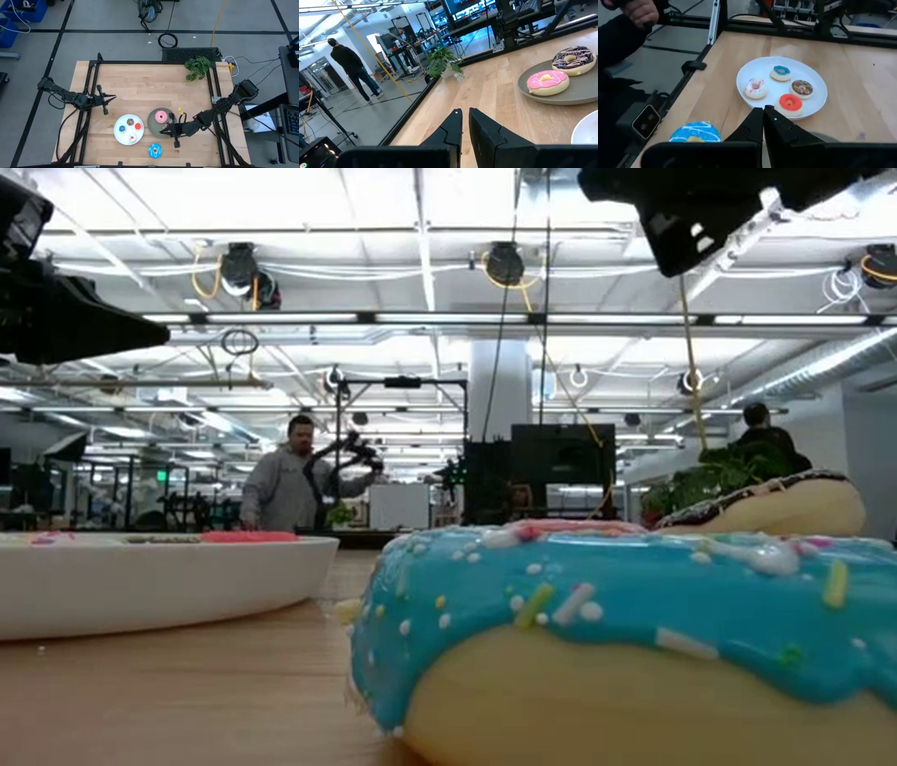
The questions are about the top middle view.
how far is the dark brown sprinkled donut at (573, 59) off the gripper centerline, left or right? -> Roughly 29.0 cm right for the dark brown sprinkled donut at (573, 59).
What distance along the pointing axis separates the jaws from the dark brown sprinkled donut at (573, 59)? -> 26.9 cm in the pointing direction.
